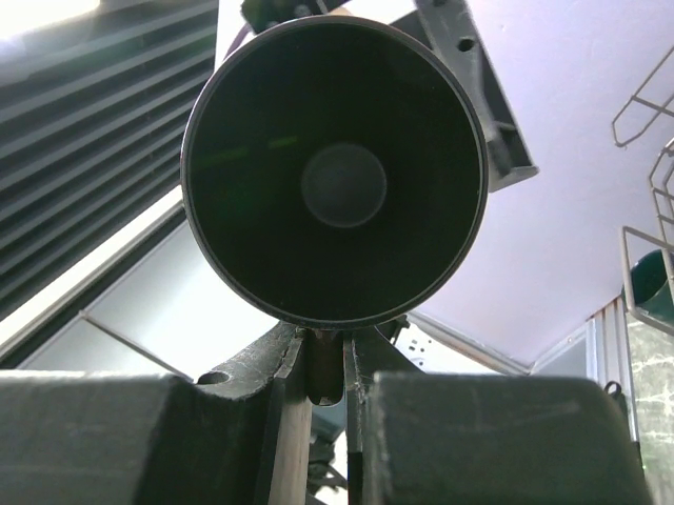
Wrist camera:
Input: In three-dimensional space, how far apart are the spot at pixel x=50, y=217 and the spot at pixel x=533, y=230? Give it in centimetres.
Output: ~274.4 cm.
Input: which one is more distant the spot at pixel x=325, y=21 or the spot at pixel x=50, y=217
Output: The spot at pixel x=50, y=217.
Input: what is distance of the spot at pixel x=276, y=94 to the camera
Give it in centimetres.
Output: ~10.6 cm.
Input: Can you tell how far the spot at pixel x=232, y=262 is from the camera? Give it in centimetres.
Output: ~10.1 cm.
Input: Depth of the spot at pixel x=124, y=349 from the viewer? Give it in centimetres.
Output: ~282.2 cm.
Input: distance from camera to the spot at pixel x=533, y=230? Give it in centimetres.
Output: ~71.5 cm.
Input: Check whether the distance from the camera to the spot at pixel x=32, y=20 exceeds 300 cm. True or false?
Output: False.
